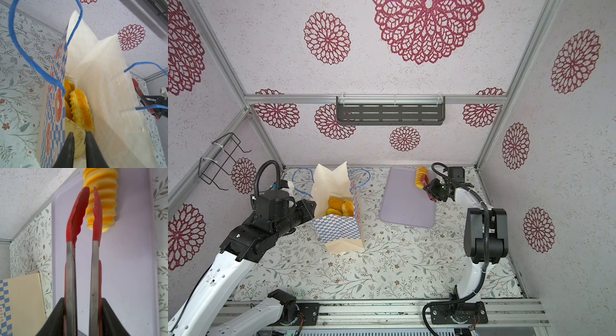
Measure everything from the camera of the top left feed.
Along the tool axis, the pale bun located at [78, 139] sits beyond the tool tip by 3 in.
